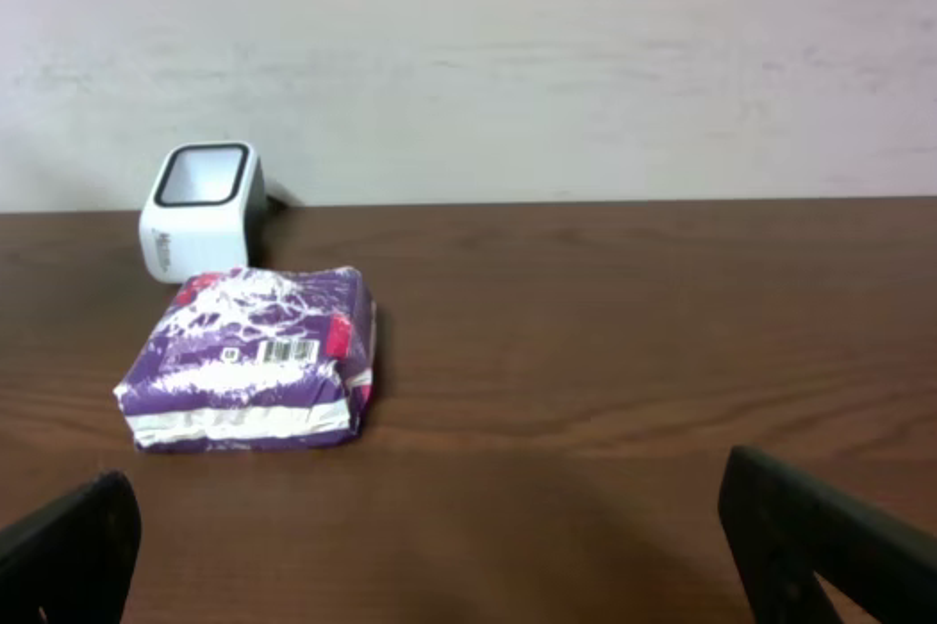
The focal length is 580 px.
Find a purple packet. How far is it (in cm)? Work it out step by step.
Location: (247, 380)
Edges: (136, 360), (372, 360)
Apparent span = 372 - 136 = 236 px
Real span ≈ 12.9 cm
Depth = focal length * real span / apparent span = 580 * 12.9 / 236 = 31.7 cm
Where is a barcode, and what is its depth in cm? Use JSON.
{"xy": [279, 350], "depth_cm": 31.1}
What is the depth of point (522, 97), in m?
0.553
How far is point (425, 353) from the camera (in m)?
0.398
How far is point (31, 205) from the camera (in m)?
0.649
